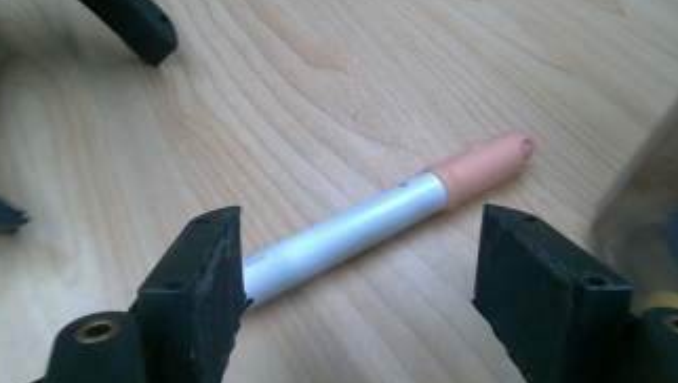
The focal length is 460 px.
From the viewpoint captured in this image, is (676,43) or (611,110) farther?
(676,43)

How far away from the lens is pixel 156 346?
68 millimetres

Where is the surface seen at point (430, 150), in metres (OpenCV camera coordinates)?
(0.037, -0.016, 0.187)

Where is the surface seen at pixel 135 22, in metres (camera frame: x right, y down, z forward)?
(-0.084, -0.070, 0.188)

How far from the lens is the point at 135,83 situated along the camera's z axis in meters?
0.196

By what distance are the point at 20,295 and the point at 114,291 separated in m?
0.029

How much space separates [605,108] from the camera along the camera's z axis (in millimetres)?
209

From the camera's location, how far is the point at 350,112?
0.644 feet

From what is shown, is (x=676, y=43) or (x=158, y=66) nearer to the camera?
(x=158, y=66)

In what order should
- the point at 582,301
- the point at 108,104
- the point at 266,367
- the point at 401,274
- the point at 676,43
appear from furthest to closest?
1. the point at 676,43
2. the point at 108,104
3. the point at 401,274
4. the point at 266,367
5. the point at 582,301

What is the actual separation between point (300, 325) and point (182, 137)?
0.090m

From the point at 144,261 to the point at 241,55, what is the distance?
0.108 m

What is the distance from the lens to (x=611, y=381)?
0.073 m

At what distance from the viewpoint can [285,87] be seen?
20.2 centimetres

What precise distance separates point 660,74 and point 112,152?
0.819ft

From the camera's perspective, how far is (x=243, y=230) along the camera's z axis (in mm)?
160

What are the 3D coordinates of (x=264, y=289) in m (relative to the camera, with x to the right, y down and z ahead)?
(-0.022, 0.029, 0.136)

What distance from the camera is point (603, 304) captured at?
7.0cm

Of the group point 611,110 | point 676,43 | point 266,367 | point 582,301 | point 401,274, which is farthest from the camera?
point 676,43

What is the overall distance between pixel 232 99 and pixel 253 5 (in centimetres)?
6.7

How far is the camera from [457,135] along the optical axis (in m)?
0.193

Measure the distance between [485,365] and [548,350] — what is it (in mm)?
70

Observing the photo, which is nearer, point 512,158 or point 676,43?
point 512,158
